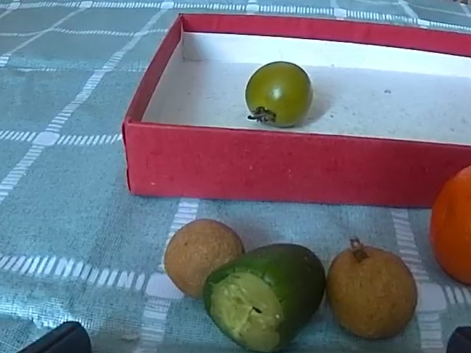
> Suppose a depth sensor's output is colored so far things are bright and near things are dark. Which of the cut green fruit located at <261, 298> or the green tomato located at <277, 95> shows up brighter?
The green tomato
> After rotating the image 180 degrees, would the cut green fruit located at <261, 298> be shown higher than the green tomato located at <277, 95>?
Yes
